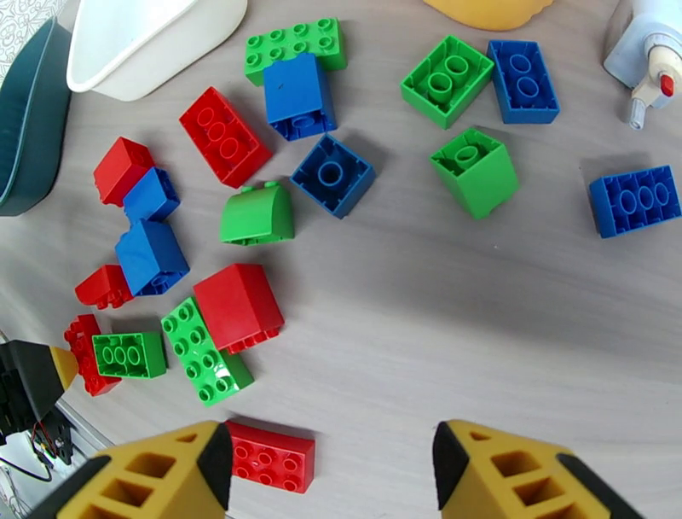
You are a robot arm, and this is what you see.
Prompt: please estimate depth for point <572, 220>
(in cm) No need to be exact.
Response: 17 cm.

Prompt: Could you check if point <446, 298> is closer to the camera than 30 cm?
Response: Yes.

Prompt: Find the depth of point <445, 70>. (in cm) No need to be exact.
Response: 17 cm.

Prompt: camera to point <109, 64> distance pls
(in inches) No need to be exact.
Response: 7 in.

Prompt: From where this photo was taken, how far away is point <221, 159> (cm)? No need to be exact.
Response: 20 cm.

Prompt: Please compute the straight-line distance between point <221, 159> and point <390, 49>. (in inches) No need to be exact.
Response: 5 in.

